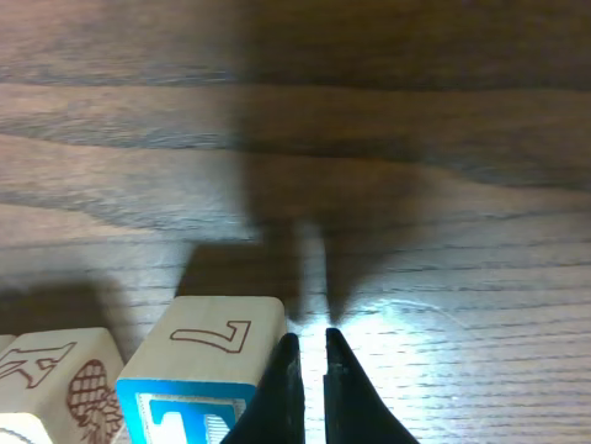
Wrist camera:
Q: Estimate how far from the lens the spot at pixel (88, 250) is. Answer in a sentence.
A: Its depth is about 10.4 cm.
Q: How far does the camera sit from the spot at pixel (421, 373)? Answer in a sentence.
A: It's 10.6 cm away.
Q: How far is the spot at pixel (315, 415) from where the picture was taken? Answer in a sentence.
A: It's about 11.6 cm away.
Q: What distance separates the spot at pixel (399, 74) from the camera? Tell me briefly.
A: 8.0 cm, roughly.
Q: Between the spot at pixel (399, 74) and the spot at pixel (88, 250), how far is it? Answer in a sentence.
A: I get 8.7 cm.
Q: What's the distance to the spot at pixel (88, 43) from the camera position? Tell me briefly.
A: Maybe 8.5 cm.
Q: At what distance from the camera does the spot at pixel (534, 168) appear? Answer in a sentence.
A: That's 8.4 cm.
